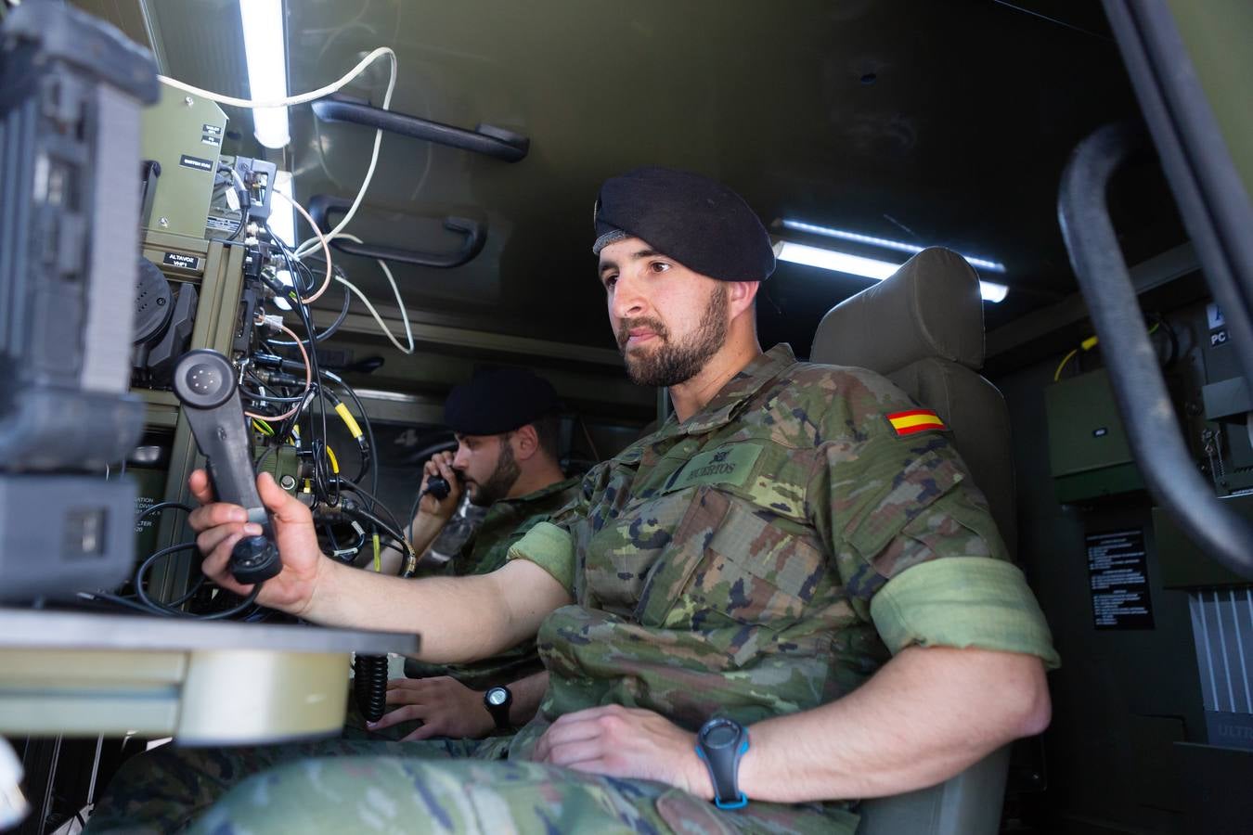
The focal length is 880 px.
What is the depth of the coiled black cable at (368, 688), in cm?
170.0
